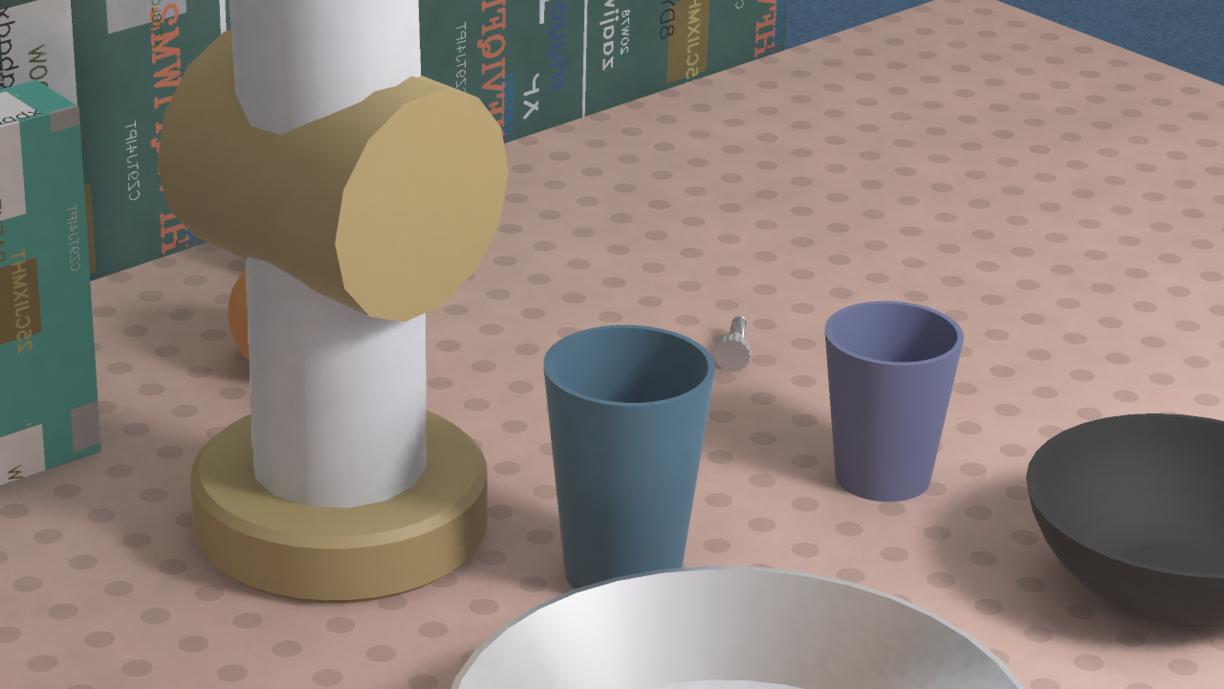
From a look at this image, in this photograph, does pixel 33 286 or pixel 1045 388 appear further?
pixel 1045 388

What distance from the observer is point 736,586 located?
127.3 centimetres

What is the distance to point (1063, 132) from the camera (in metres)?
1.815

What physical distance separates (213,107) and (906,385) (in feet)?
1.143

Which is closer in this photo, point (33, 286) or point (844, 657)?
point (844, 657)

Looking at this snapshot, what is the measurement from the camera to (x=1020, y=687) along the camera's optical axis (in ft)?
3.934

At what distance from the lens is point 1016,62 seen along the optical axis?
1.914 metres

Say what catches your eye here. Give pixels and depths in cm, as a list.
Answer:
- cup (889, 394): 138.0 cm

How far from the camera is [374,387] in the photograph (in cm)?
130.8

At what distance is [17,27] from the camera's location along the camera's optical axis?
1.732 meters

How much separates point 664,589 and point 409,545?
124 mm

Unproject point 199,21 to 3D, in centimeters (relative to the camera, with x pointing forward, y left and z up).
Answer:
(182.2, 25.5, 20.0)

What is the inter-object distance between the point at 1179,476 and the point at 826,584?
8.74 inches

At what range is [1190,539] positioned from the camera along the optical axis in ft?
4.536

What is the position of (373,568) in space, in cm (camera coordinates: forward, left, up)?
(131.5, 10.7, -10.0)

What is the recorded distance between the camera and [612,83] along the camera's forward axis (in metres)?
2.093

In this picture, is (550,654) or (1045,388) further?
(1045,388)

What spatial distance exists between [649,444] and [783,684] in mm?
119
